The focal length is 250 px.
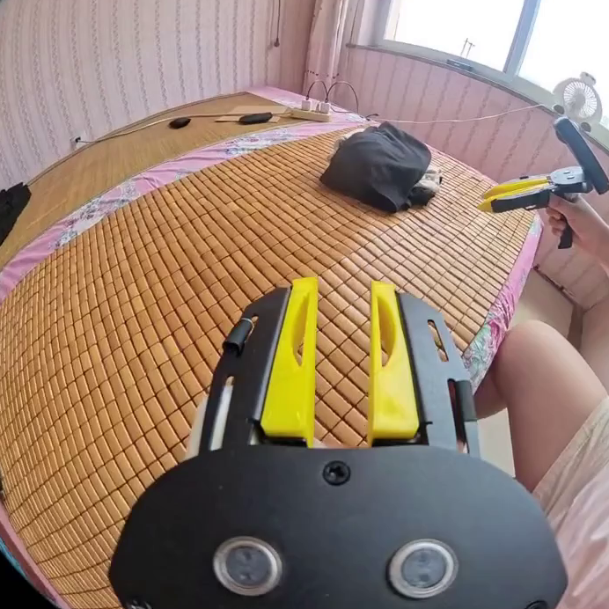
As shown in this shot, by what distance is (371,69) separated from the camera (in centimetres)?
133.4

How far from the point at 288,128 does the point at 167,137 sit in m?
0.617

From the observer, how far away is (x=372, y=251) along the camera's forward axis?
549 mm

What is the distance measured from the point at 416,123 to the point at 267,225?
5.390 feet

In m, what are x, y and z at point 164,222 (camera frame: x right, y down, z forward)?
(-0.395, -0.213, 0.610)

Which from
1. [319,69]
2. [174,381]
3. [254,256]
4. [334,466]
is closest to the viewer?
[334,466]

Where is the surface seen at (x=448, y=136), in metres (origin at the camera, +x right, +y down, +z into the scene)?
(0.968, -1.163, 1.269)

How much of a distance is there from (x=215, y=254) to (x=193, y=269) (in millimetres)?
61

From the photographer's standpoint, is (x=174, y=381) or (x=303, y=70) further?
(x=303, y=70)

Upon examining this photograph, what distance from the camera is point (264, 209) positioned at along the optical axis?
2.083ft

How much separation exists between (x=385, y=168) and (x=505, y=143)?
1238mm

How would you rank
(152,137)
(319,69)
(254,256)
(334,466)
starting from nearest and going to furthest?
(334,466) < (254,256) < (152,137) < (319,69)

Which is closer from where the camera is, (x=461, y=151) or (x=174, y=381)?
(x=174, y=381)

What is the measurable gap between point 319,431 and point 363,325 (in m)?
0.202

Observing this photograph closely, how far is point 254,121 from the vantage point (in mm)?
1025

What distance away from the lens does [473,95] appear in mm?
945

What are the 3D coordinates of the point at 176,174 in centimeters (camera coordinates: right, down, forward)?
(-47.4, -44.0, 75.4)

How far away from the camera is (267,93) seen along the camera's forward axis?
1.385 meters

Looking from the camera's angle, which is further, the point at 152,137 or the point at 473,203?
the point at 152,137

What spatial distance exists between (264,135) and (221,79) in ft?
3.533

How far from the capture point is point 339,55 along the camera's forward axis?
130.1cm

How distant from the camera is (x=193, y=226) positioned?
0.600m

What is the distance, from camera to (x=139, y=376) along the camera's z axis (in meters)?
0.389
